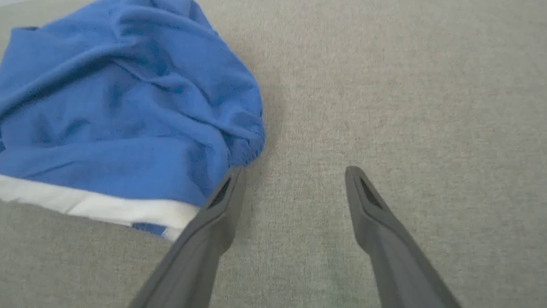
Tell me the distance from the camera to the spot at 193,186. Roughly is fine.
Answer: 0.13 m
Work out how far the spot at 38,271 is from the camera's viewpoint. Roughly is fine.
Answer: 0.18 m
Which has the larger distance to the camera, the spot at 383,31 or the spot at 191,22?
Answer: the spot at 383,31
